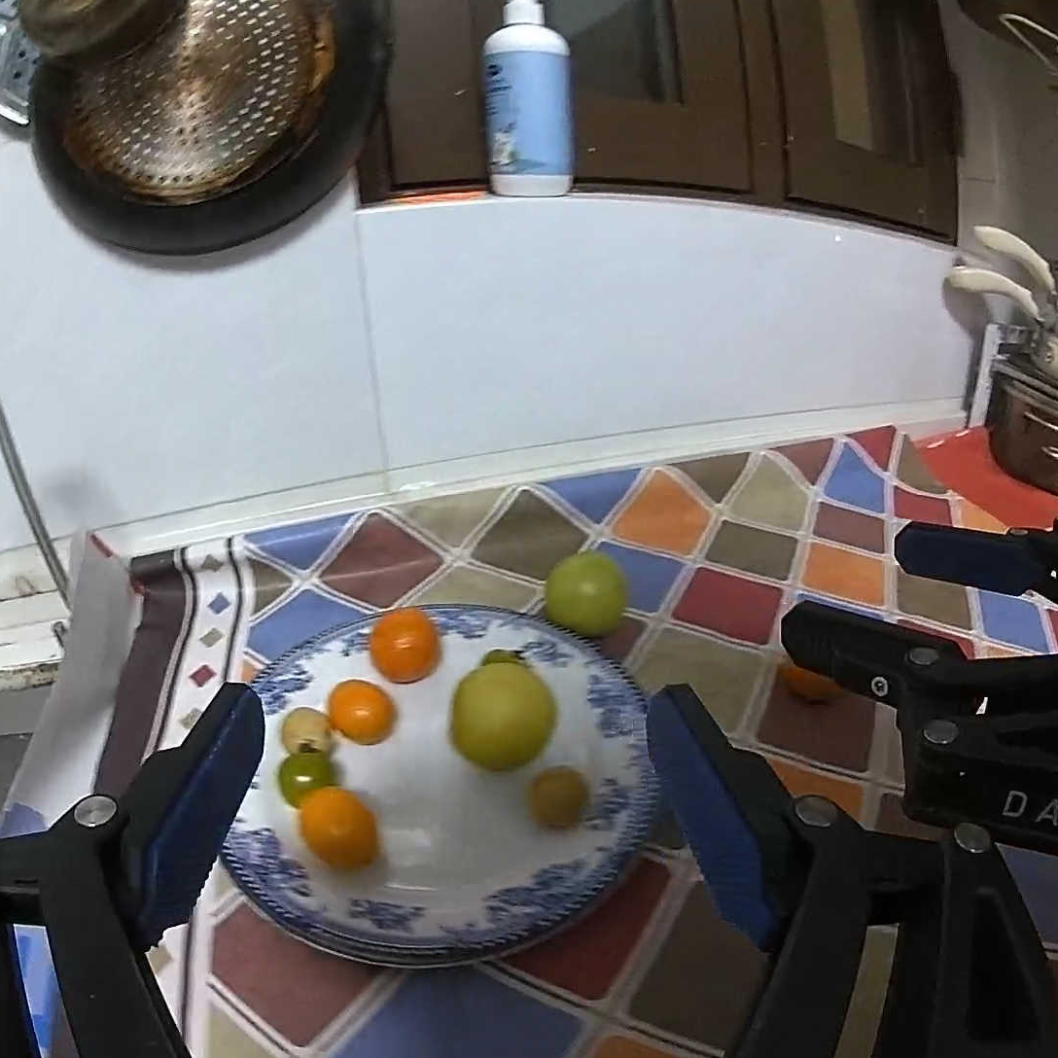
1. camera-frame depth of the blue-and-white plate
8.4 inches
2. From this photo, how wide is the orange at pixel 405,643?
1.4 inches
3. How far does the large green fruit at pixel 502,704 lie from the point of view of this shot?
9.8 inches
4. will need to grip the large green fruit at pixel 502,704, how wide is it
1.9 inches
